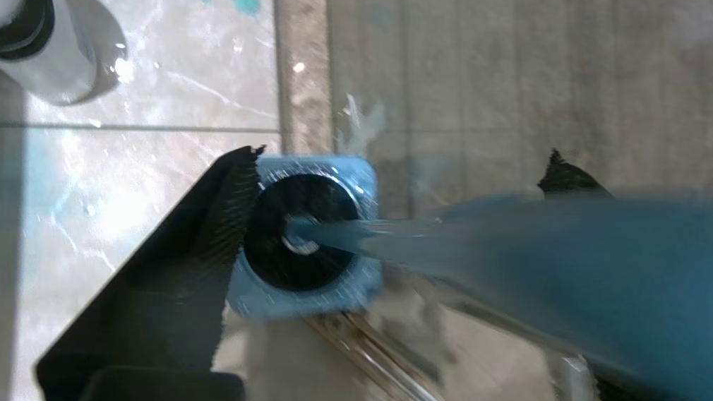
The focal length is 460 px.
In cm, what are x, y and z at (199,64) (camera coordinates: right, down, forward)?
(-15.0, -13.1, 42.8)

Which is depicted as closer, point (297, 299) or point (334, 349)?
point (297, 299)

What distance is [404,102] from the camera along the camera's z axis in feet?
1.510

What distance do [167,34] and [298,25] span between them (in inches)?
4.88

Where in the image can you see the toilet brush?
(539, 266)

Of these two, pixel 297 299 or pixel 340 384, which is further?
pixel 340 384

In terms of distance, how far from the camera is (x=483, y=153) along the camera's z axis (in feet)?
1.665

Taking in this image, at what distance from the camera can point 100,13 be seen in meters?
0.399

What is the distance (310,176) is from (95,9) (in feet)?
0.927

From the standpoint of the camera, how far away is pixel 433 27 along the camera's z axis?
488 mm

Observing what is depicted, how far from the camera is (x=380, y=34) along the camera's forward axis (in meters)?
0.461

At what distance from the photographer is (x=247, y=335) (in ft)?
1.429

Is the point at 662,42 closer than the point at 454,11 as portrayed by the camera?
No

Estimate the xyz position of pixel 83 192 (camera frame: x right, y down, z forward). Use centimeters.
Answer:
(-23.8, -0.7, 39.2)

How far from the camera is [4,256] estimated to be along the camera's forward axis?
14.60 inches

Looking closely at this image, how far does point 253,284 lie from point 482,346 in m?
0.316

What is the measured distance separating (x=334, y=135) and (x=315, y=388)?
0.253m

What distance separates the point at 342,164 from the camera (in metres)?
0.302
